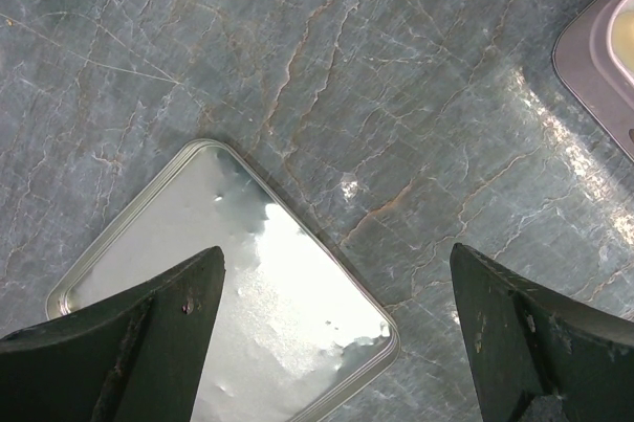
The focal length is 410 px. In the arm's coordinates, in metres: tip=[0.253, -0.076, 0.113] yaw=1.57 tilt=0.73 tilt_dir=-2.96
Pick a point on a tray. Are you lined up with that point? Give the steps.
Tray: at (301, 337)
Going straight down, the gripper lands at: (365, 207)
Offset right in the picture ≈ -0.042 m
Offset up in the picture ≈ -0.088 m
Picture right, in the arm's axes = (cos(yaw), sin(yaw)) = (cos(1.57), sin(1.57)) = (0.001, 1.000)
Picture up, in the arm's axes = (-sin(yaw), cos(yaw)) = (-1.000, 0.001)
Move = offset right · picture right + offset up · picture up = -0.042 · (0.001, 1.000) + (-0.088) · (-1.000, 0.001) = (0.088, -0.042) m
Target = tip + move = (0.253, -0.076) + (0.088, -0.042) = (0.341, -0.118) m
Distance to move = √(0.088² + (-0.042)²) = 0.098 m
Lined up (within 0.02 m)? 0.098 ≥ 0.02, so no
